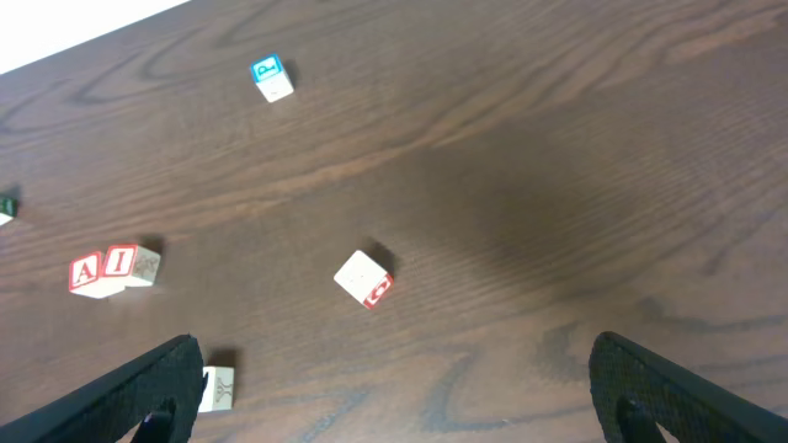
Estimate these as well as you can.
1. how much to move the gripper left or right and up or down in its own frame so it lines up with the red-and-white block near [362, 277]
2 cm to the left and 9 cm down
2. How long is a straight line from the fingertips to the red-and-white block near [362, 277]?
21 cm
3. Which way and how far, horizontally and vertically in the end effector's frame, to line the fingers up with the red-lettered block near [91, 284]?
26 cm to the left and 12 cm down
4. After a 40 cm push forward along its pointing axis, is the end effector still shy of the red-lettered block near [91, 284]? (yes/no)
no
